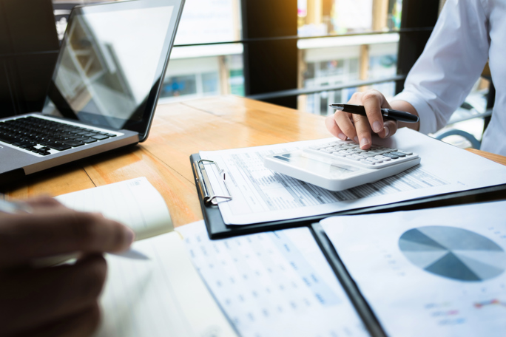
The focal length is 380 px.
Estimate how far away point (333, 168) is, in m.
0.41
